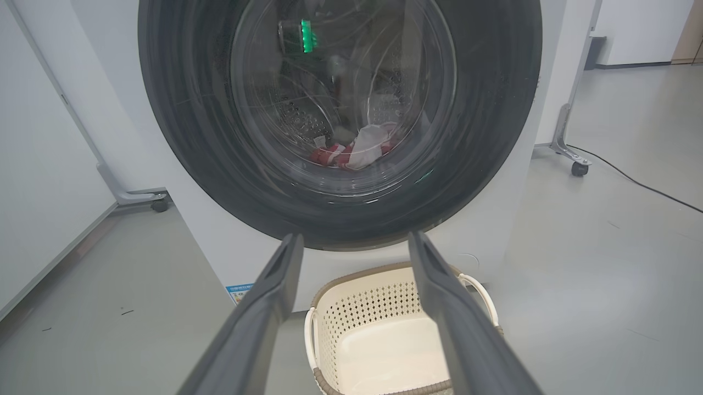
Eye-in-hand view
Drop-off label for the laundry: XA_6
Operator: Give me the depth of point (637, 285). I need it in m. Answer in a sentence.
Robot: Point (637, 285) has a depth from the camera of 0.582 m.
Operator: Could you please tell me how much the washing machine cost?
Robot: I'm sorry, but the photo doesn't show what the machine cost.
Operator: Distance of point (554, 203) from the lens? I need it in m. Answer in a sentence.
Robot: The z-distance from the camera to point (554, 203) is 0.871 m.
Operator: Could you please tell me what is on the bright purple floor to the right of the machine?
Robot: The floor is actually grey; a black cable lies there.
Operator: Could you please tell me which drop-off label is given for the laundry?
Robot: The drop-off label given for the laundry is XA_6.
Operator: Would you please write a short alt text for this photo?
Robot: A gripper reaches toward a front-loading washing machine with a basket on the floor before it.
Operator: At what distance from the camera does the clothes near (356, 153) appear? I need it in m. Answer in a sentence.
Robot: The clothes near (356, 153) appear at a camera distance of 0.476 m.
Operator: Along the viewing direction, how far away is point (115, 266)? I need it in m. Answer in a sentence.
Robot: The distance from the camera to point (115, 266) comes out to 0.831 m.
